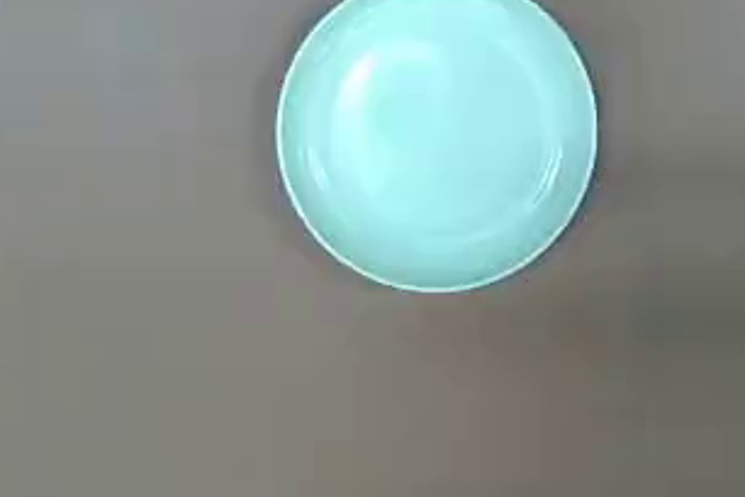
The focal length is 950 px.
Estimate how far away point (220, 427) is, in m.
0.638
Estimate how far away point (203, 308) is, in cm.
62.7
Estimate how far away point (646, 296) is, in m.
0.629
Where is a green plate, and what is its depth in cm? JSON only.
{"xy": [437, 110], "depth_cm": 60.2}
